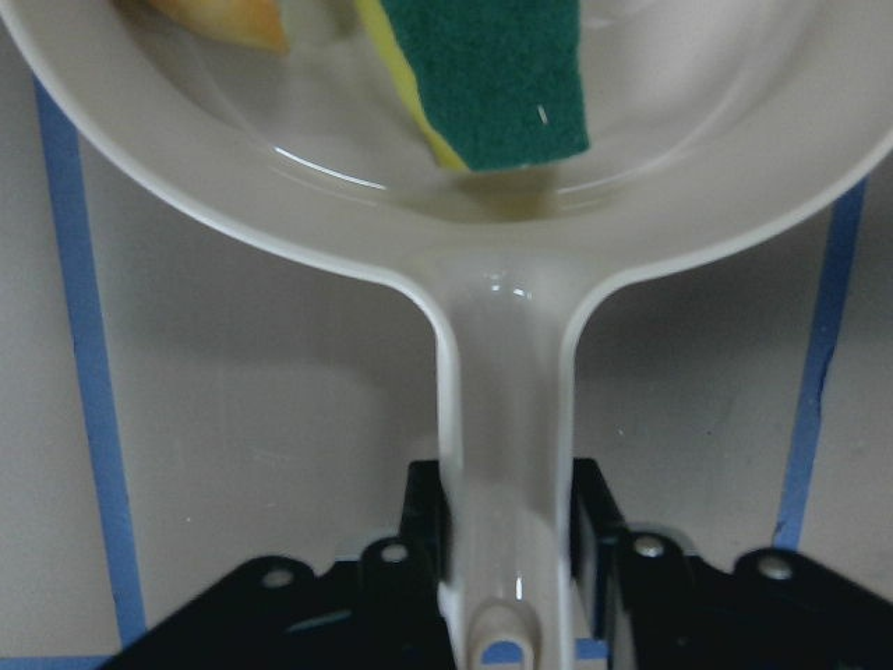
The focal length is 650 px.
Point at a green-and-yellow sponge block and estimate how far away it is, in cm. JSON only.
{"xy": [487, 70], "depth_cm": 16.8}
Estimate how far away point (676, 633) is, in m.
0.080
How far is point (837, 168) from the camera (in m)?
0.149
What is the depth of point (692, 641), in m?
0.079
